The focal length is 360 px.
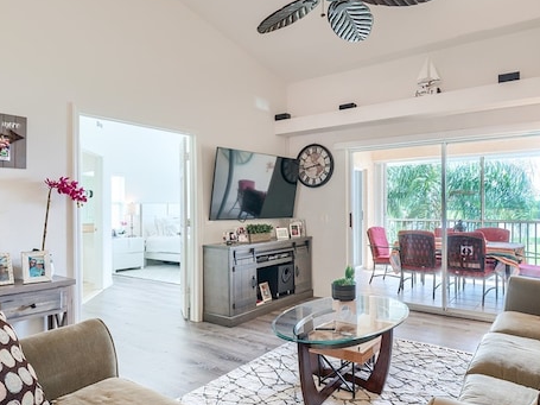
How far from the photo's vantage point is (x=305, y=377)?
223 cm

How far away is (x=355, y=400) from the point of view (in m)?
2.35

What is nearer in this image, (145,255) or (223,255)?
(223,255)

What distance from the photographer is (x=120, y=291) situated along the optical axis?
18.6ft

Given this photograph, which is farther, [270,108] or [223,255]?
[270,108]

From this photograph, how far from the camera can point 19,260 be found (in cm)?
286

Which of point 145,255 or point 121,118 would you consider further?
point 145,255

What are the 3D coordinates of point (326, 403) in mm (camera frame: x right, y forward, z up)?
(387, 2335, -1346)

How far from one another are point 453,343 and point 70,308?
3377 millimetres

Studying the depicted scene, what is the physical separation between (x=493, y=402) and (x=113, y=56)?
12.5 ft

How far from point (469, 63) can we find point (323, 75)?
6.14ft

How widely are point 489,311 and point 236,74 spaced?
166 inches

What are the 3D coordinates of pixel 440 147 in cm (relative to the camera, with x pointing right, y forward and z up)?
(215, 433, 68)

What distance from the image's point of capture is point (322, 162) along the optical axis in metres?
5.10

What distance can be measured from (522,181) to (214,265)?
3730 mm

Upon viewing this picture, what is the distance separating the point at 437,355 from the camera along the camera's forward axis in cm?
298

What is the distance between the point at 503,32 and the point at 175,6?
3.48m

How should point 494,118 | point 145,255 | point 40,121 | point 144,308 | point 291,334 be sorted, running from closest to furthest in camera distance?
point 291,334 → point 40,121 → point 494,118 → point 144,308 → point 145,255

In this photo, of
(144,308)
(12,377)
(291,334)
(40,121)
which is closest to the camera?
(12,377)

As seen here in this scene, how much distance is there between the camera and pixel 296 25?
4031 mm

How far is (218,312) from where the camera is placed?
404 centimetres

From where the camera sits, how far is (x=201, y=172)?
166 inches

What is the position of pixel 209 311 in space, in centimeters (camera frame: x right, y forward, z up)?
(-68, 413, -126)
